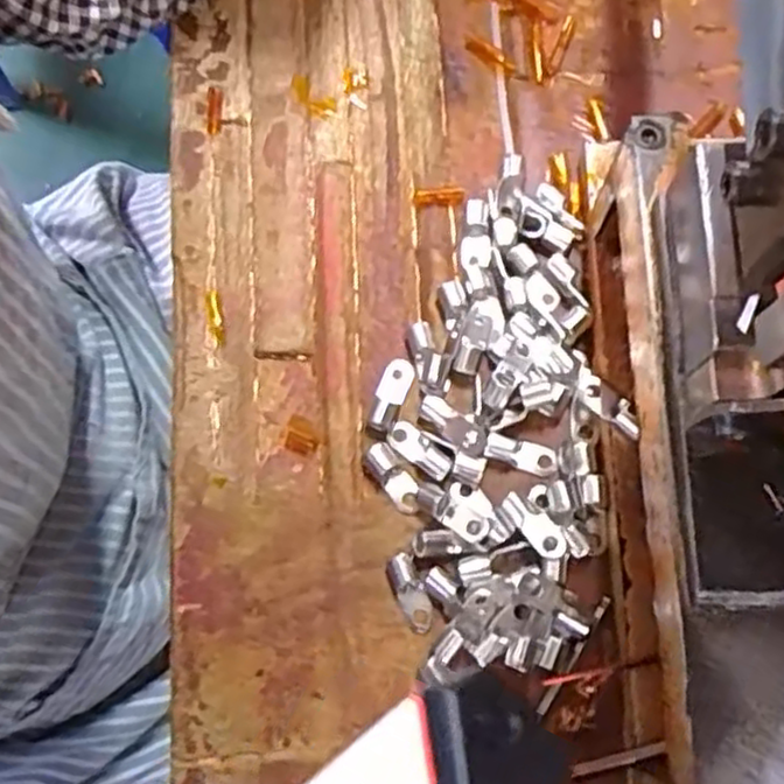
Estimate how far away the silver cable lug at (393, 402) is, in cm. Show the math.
Opposite edges: (406, 360), (373, 434)
True size ≈ 3.5 cm
Size in pixels = √((406 − 373)² + (434 − 360)²) = 81 px
Focal length ≈ 810 px
Distance = focal length × true size ÷ size in pixels = 810 × 3.5 ÷ 81 = 35.0 cm
